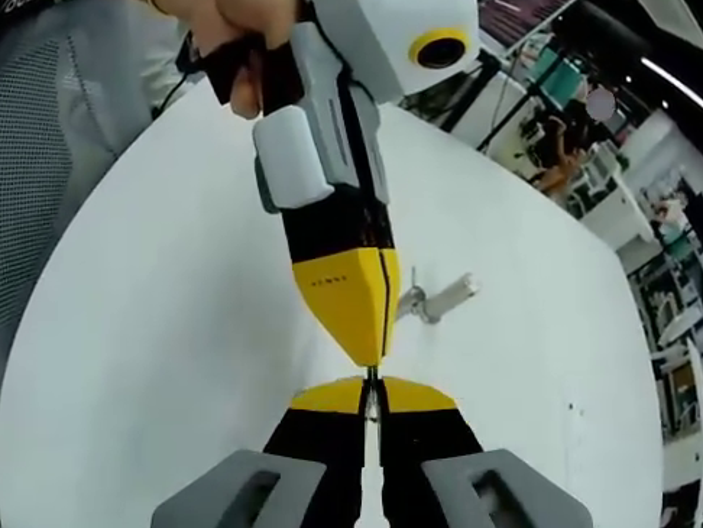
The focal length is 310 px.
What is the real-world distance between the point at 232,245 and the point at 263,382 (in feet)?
0.369

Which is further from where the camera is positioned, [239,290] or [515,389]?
[515,389]

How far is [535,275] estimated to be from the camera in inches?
16.22

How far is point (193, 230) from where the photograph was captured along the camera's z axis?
0.750ft

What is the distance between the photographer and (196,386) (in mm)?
174

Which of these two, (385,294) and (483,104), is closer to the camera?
(385,294)

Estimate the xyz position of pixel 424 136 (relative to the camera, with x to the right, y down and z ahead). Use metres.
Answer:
(0.125, -0.216, 0.480)

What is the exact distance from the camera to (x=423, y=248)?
1.086 feet

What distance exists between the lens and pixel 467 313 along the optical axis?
311 millimetres

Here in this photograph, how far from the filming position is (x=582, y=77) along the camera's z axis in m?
1.086

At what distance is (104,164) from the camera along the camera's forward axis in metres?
0.232

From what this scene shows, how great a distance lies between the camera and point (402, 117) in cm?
48.4

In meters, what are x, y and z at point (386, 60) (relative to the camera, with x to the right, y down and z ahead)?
(0.015, -0.087, 0.110)

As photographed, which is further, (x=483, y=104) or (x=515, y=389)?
(x=483, y=104)

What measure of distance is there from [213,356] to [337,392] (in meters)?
0.131

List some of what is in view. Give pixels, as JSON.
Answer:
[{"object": "thin cotter pin", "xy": [372, 391]}]

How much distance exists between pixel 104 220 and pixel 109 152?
0.106 metres

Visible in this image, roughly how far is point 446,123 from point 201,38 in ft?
2.593
